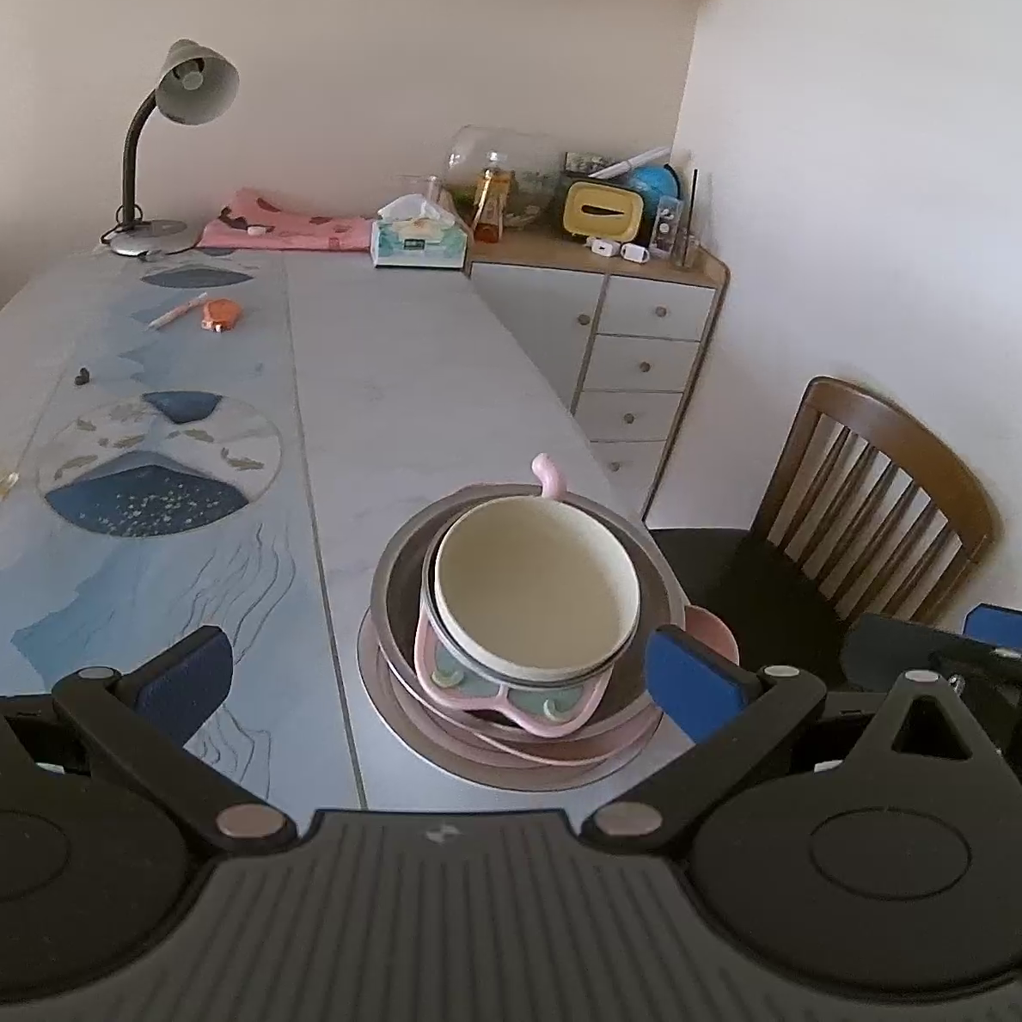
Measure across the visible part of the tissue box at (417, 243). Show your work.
Real size ≈ 17.2 cm
Opposite edges: (370, 242), (467, 245)
Size in the image = √((467 - 370)² + (245 - 242)²) = 97 px
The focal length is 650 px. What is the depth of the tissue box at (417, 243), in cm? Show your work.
Depth = focal length × real size / size in the image = 650 × 17.2 / 97 = 115.3 cm
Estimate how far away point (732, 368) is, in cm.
133.0
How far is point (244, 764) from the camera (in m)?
0.349
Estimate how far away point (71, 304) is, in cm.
85.3
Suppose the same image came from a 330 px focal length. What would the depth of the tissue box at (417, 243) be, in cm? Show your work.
Depth = focal length × real size / size in the image = 330 × 17.2 / 97 = 58.5 cm
